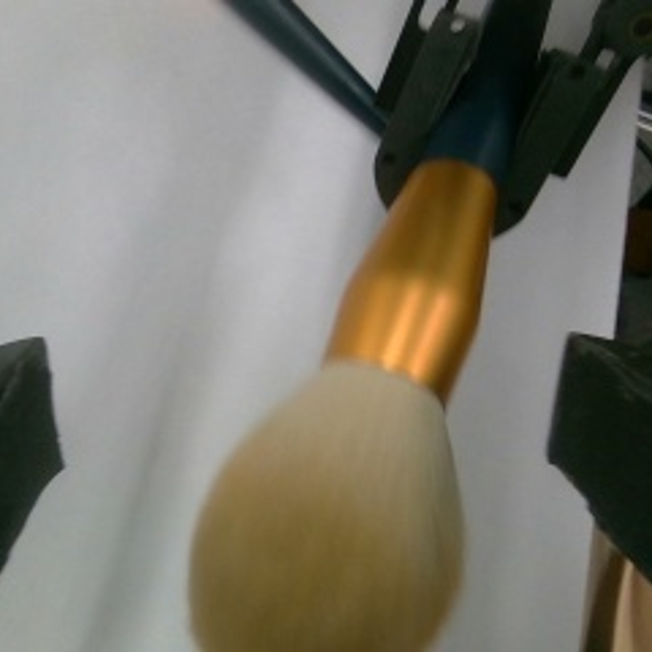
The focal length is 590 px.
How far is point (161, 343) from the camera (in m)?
0.19
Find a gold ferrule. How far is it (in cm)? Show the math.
Pixel: (411, 305)
Edge pixels: (369, 250), (481, 292)
Size in pixels = sqrt((481 - 369)**2 + (292 - 250)**2) = 120 px
Real size ~ 2.0 cm
Depth = focal length * real size / size in pixels = 590 * 2.0 / 120 = 9.8 cm
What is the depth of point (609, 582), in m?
0.26
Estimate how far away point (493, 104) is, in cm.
11.5
